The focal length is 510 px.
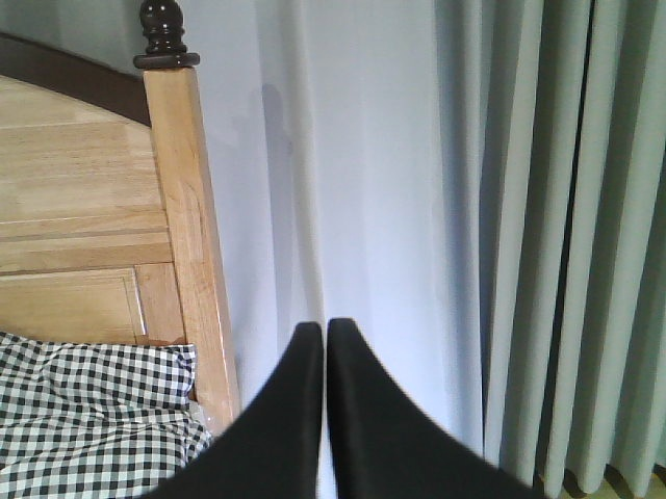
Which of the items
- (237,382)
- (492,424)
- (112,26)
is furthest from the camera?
(492,424)

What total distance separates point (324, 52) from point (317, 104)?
79 mm

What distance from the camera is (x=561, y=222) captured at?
39.42 inches

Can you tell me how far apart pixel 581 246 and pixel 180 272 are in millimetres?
749

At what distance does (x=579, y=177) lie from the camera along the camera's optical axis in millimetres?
968

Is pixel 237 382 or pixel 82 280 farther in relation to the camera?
pixel 237 382

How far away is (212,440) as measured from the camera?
2.810 feet

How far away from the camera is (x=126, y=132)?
0.768 m

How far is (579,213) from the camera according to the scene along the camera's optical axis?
0.988 metres

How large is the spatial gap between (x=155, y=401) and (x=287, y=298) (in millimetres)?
282

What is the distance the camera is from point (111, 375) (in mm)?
820

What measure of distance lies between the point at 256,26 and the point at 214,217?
12.63 inches

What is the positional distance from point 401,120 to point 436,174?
111mm

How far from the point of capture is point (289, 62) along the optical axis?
827 millimetres

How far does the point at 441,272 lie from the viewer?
0.928 m

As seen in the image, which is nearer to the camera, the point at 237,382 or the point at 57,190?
the point at 57,190

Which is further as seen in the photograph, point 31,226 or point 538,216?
point 538,216

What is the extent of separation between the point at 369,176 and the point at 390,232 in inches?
4.23

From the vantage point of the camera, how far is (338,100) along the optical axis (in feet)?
2.753

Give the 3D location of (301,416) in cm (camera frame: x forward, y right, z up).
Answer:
(7.9, -0.3, -2.9)

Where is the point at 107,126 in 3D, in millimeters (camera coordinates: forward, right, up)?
(766, -316, 148)

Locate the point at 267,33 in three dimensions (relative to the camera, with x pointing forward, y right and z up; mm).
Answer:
(848, -89, 315)

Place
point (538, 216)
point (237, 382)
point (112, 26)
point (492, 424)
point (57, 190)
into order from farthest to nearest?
1. point (492, 424)
2. point (538, 216)
3. point (237, 382)
4. point (112, 26)
5. point (57, 190)
